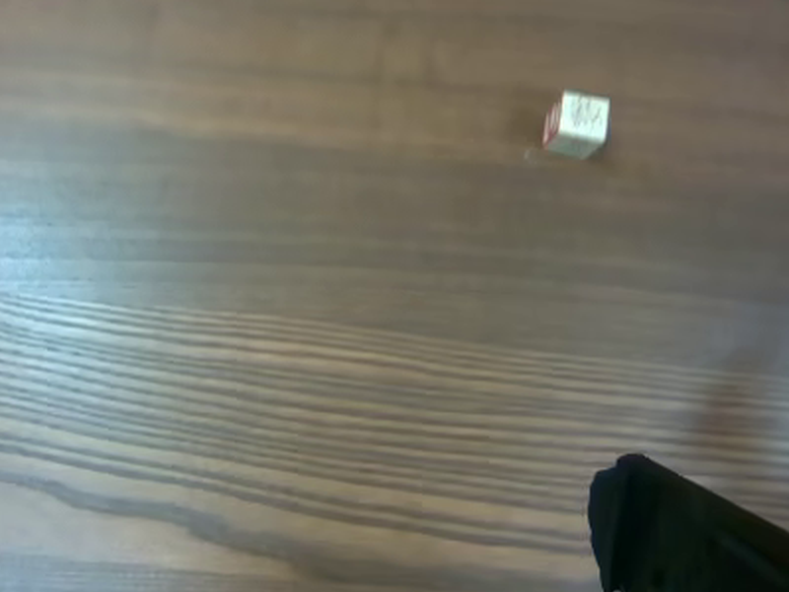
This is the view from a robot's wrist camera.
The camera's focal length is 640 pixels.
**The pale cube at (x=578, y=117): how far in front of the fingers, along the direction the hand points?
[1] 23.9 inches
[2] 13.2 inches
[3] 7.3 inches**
2

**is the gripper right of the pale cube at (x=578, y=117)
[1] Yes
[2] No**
2

